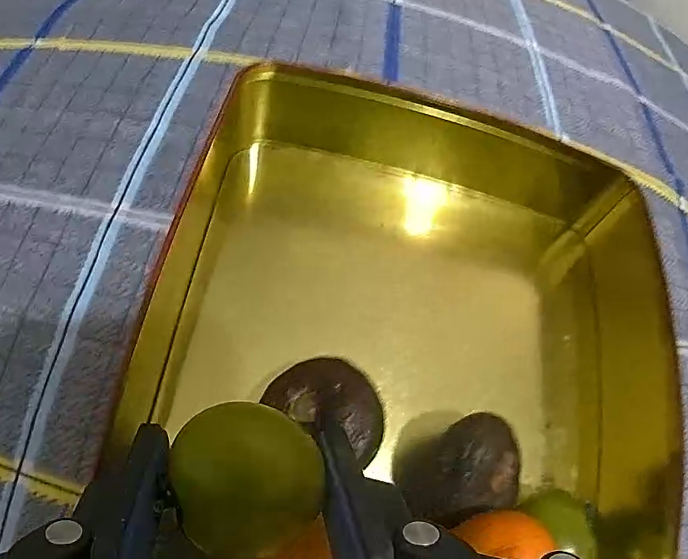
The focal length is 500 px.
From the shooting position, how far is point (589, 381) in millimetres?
193

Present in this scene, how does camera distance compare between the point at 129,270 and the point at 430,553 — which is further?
the point at 129,270

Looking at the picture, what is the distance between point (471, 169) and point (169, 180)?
0.13m

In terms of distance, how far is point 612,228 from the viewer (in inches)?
7.96

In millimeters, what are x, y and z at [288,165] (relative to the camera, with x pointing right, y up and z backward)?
(-22, 49, -205)

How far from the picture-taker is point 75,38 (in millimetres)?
231

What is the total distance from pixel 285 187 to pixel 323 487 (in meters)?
0.13

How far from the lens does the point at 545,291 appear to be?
209mm

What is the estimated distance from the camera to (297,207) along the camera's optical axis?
0.20 meters

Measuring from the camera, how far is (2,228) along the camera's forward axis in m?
0.17

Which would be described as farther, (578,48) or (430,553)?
(578,48)

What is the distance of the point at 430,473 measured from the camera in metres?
0.14

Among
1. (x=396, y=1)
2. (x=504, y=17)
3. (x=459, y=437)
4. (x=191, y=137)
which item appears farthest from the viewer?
(x=504, y=17)

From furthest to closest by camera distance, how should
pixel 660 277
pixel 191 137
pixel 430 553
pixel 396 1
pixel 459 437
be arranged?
pixel 396 1 > pixel 191 137 > pixel 660 277 > pixel 459 437 > pixel 430 553

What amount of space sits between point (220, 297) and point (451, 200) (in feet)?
0.36

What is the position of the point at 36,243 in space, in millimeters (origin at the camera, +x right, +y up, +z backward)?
(-121, 16, -169)

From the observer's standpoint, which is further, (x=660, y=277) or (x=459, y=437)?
(x=660, y=277)

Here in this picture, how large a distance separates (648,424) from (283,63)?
18.9cm

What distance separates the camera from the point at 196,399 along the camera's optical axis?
0.15 m

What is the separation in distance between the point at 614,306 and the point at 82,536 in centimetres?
21.0

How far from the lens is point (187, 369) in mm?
158

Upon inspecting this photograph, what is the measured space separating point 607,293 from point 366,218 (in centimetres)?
11.5

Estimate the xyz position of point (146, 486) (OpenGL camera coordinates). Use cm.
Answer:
(-3.6, -3.9, -8.2)
